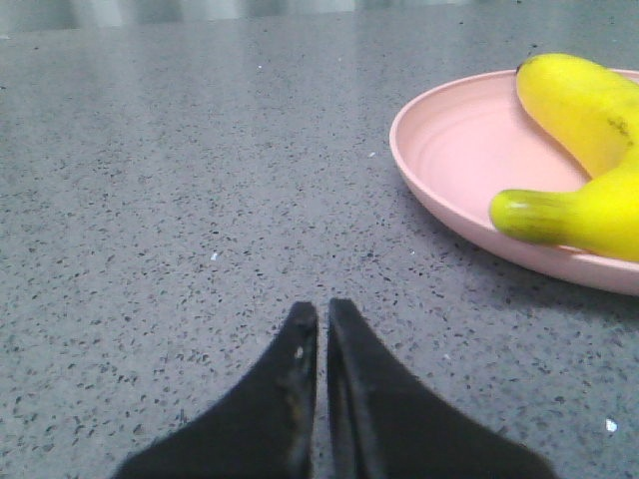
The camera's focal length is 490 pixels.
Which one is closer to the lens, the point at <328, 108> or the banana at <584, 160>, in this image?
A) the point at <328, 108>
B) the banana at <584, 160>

B)

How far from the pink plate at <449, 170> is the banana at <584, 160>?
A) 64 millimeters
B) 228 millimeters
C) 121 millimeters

A)

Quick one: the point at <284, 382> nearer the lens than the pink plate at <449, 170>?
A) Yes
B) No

A)

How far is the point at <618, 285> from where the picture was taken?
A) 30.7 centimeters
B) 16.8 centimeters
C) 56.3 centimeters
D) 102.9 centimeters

B)

